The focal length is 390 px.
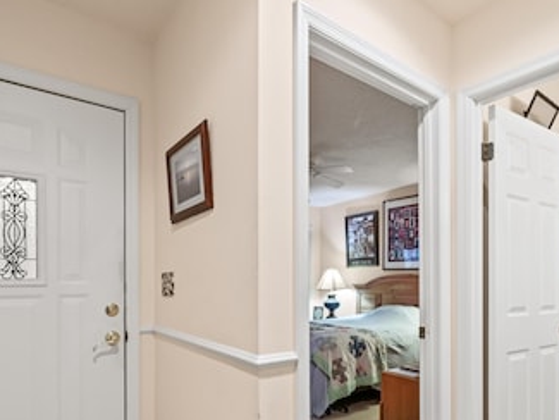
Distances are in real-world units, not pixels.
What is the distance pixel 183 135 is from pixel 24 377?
1273 millimetres

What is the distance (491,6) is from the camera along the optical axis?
1902mm

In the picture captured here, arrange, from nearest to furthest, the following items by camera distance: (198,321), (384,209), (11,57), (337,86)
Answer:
1. (198,321)
2. (11,57)
3. (337,86)
4. (384,209)

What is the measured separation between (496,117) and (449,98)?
0.78 ft

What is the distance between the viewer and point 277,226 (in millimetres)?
1269

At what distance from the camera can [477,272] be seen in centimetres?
174

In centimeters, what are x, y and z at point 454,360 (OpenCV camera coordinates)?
(84, 72, 171)

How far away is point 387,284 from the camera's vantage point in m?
4.94

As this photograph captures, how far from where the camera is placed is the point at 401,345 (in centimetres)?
342

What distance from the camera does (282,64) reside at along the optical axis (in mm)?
1358

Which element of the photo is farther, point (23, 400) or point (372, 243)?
point (372, 243)

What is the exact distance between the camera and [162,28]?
2.15m

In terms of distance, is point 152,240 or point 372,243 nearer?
point 152,240

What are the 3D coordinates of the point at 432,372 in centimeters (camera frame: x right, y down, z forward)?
(72, 77, 169)

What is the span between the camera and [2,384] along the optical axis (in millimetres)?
1625

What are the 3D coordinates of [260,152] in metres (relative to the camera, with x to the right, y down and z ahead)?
(-0.05, -0.16, 1.26)

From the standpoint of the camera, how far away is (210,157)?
5.13 feet

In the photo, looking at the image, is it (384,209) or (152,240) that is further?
(384,209)

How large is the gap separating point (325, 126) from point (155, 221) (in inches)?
64.4

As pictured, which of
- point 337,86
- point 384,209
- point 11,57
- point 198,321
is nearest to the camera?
point 198,321

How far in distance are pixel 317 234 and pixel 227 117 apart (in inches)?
193

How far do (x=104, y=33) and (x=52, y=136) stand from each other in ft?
1.97

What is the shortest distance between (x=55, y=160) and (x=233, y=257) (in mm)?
1085
